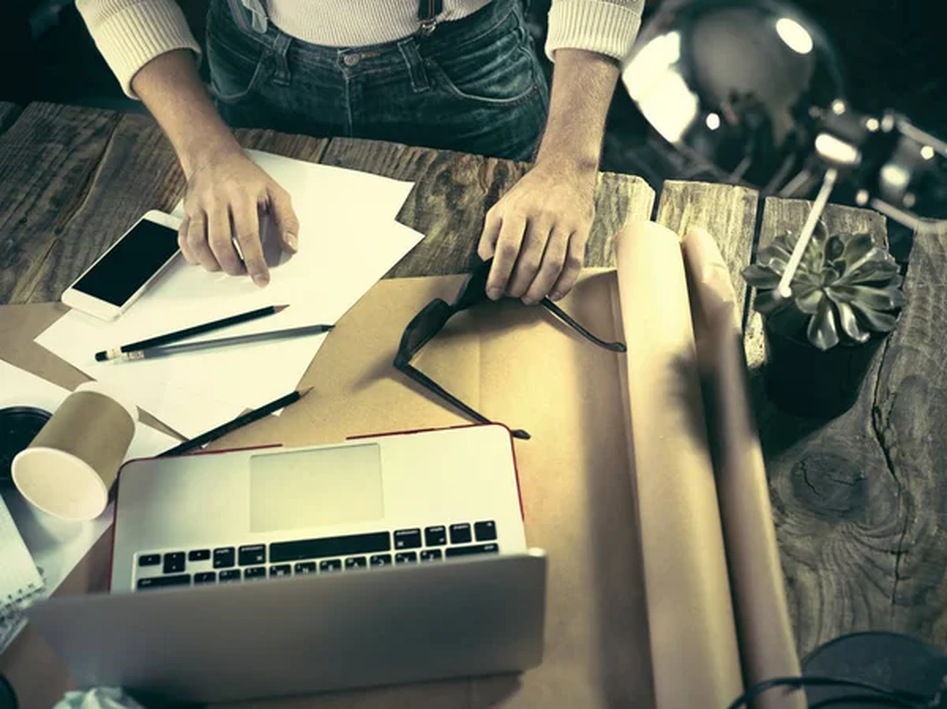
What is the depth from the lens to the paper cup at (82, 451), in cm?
85.4
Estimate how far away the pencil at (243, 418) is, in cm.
92.6
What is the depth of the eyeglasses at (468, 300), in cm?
96.8
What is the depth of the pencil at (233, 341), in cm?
99.5
